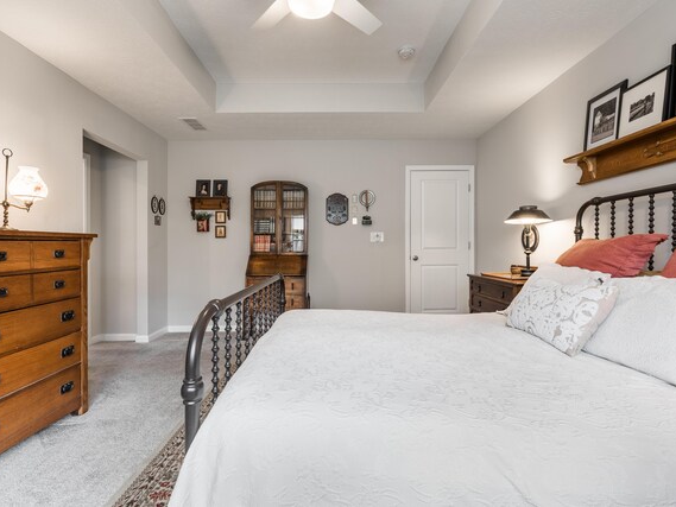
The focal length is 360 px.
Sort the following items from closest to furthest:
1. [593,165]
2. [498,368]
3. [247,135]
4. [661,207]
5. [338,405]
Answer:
1. [338,405]
2. [498,368]
3. [661,207]
4. [593,165]
5. [247,135]

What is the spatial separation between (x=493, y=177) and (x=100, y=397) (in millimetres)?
4277

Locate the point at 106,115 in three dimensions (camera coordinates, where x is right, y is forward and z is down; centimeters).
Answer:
(-216, 332, -128)

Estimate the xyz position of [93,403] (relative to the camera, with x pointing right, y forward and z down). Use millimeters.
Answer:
(-1718, 2506, 1051)

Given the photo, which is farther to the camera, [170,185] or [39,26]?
[170,185]

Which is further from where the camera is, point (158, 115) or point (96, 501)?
point (158, 115)

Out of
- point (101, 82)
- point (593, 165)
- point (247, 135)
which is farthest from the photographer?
point (247, 135)

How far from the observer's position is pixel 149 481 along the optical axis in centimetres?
168

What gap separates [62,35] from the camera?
227 cm

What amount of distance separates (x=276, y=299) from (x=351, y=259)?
2116 mm

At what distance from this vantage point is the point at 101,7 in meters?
2.01

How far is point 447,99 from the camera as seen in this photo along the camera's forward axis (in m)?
3.34

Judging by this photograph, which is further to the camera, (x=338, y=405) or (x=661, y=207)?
(x=661, y=207)

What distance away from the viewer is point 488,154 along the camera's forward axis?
428 centimetres

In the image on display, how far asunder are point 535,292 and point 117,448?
7.66 feet

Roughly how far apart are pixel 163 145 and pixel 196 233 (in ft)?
3.78

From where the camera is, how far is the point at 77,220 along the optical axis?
2.97 meters

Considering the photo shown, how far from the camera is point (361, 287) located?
4.65 m

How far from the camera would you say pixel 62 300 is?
2.20 meters

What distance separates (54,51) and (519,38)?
315cm

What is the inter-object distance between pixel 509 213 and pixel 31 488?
412 cm

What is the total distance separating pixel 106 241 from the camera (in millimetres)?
4123

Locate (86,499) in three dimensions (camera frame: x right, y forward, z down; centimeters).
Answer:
(-111, 157, 108)
